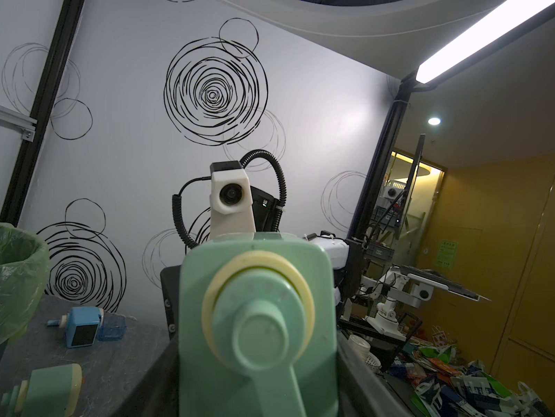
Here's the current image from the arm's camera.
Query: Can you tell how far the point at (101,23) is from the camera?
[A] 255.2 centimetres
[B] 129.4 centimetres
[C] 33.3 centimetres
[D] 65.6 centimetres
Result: D
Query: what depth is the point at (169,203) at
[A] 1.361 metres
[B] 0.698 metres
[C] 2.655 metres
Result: B
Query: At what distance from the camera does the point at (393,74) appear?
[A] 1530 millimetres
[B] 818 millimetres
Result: B
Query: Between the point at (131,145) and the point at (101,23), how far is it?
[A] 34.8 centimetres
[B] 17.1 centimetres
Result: A
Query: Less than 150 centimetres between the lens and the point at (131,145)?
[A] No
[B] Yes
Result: B
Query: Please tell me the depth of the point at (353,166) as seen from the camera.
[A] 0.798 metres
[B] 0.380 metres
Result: A
